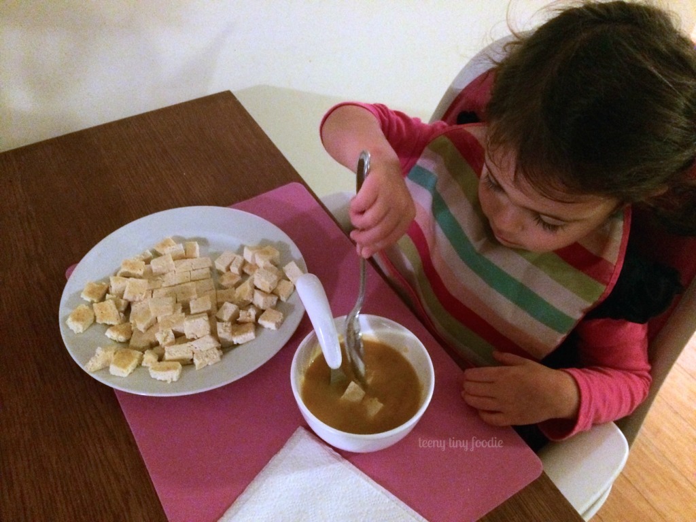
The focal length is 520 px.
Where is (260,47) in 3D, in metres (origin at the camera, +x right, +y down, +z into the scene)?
(-0.19, -0.47, 1.15)

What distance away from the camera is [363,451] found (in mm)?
547

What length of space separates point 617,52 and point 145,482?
0.64 meters

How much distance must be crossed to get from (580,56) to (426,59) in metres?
1.06

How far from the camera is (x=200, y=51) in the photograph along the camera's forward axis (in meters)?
1.07

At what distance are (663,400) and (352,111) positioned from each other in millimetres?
1259

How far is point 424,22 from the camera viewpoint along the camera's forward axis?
4.56 feet

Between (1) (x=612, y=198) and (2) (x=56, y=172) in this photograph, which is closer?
(1) (x=612, y=198)

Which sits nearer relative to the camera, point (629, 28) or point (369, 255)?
point (629, 28)

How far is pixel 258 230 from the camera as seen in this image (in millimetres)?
759

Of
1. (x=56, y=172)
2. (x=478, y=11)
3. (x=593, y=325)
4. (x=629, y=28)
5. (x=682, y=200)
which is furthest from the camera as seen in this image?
(x=478, y=11)

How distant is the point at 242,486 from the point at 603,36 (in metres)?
0.58

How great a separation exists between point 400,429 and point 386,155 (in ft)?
1.29

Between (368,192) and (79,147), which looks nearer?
(368,192)

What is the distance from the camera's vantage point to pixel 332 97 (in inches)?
54.1

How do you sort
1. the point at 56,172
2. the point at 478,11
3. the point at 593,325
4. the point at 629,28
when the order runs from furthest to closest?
1. the point at 478,11
2. the point at 56,172
3. the point at 593,325
4. the point at 629,28

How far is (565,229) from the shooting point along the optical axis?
653 mm

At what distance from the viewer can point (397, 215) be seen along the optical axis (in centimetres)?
67

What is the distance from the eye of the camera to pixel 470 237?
85 cm

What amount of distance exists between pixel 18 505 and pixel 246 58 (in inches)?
37.1

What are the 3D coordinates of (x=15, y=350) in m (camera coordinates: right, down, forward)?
(-0.42, 0.11, 0.65)

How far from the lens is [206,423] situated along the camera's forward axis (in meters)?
0.58

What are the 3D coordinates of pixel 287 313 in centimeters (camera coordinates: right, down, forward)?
(-8, 7, 66)
